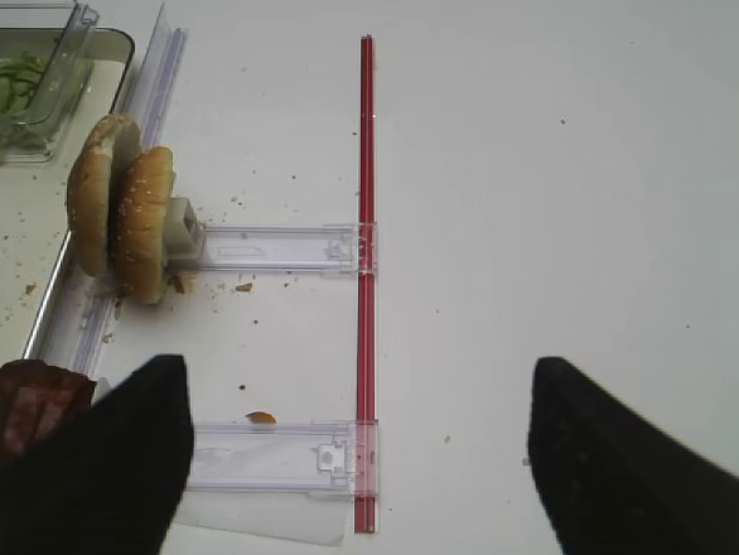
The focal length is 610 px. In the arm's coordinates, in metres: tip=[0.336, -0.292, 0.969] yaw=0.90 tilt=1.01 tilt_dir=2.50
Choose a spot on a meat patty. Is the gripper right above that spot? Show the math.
Meat patty: at (24, 410)
Spot straight below the gripper: below the picture
Offset right in the picture ~ -0.158 m
Offset up in the picture ~ 0.057 m
Picture right, in the arm's axes = (cos(yaw), sin(yaw)) = (cos(0.90), sin(0.90)) = (0.622, 0.783)
Picture up, in the arm's axes = (-sin(yaw), cos(yaw)) = (-0.783, 0.622)
Move = offset right * picture right + offset up * picture up = -0.158 * (0.622, 0.783) + 0.057 * (-0.783, 0.622) = (-0.143, -0.088) m
Goal = tip + move = (0.336, -0.292) + (-0.143, -0.088) = (0.193, -0.380) m
Length of the move = sqrt((-0.143)**2 + (-0.088)**2) = 0.168 m
Lined up (within 0.02 m)? 0.168 >= 0.02, so no
